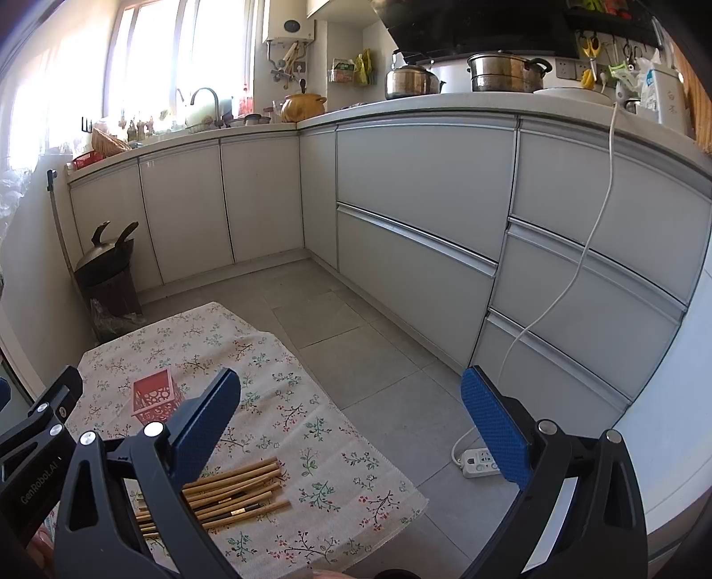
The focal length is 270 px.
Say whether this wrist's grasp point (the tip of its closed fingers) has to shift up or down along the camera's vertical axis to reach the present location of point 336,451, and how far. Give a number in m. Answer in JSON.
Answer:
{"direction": "down", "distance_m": 0.185}

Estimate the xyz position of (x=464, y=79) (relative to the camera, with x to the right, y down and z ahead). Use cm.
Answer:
(51.4, -97.4, 87.8)

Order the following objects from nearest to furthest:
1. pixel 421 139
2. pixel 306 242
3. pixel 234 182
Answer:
1. pixel 421 139
2. pixel 234 182
3. pixel 306 242

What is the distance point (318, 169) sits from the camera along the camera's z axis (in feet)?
3.689

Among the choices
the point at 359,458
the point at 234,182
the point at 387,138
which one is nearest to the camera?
the point at 359,458

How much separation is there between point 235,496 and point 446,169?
74.9 cm

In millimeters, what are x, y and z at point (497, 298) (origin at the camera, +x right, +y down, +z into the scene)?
(331, 9, 559)

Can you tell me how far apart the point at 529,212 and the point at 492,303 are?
0.234 m

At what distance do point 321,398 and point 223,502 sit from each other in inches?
9.29

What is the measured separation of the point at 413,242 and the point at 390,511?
66.7 cm

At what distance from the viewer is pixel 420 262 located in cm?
76.3

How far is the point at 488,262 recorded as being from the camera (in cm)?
55.8

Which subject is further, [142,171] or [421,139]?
[142,171]

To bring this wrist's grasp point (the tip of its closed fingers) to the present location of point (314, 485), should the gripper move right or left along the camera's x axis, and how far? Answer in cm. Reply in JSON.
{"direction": "left", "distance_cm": 4.9}

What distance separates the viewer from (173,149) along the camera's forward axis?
904 mm

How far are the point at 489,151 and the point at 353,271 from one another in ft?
2.437

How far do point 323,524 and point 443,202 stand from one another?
682 mm

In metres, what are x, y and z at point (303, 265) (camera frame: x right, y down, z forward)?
(-0.267, -0.159, 1.499)

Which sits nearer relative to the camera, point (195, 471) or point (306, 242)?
point (195, 471)

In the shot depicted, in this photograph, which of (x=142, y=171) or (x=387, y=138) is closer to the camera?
(x=387, y=138)

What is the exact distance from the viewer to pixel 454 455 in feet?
1.819

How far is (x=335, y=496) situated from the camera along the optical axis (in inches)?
11.01

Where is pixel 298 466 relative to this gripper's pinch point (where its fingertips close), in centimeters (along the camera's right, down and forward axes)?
(-7.4, 20.0, 19.0)

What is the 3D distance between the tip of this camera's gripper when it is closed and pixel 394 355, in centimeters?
79.2

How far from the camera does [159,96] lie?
41.79 inches

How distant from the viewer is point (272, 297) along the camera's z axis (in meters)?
1.219

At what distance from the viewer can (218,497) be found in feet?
0.834
